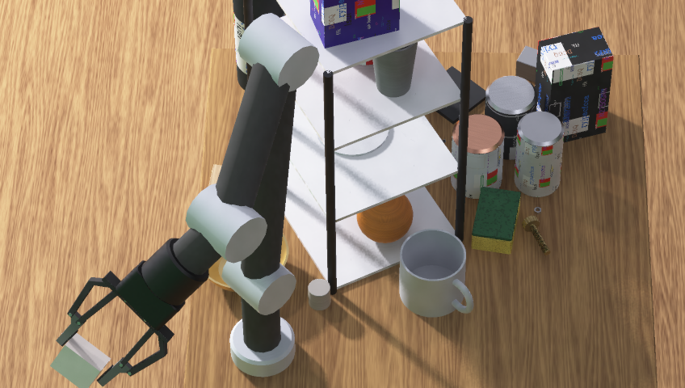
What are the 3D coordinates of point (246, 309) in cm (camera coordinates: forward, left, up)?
(355.2, 12.8, -15.4)

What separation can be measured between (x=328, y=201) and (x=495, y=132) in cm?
32.4

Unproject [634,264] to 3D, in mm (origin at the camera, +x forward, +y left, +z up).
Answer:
(3751, -412, -100)

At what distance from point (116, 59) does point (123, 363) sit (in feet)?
5.70

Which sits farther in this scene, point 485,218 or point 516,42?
point 516,42

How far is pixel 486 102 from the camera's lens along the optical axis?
381.1 cm

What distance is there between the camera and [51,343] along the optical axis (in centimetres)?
456.6

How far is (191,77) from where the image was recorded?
4.95 m

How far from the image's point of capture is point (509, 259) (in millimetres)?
3758

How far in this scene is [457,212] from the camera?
372.9cm

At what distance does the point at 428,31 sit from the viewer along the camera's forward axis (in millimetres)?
3416

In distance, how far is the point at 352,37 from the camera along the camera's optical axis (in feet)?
11.15

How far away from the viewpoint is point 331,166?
3504 mm

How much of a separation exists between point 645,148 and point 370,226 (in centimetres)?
122.5

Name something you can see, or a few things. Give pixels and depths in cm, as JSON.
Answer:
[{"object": "bolt", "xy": [532, 226], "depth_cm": 377.6}, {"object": "box", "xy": [575, 81], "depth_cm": 379.2}]

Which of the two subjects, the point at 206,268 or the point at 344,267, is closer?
the point at 206,268

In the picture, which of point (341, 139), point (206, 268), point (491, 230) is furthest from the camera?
point (491, 230)

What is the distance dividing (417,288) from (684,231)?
117.1cm
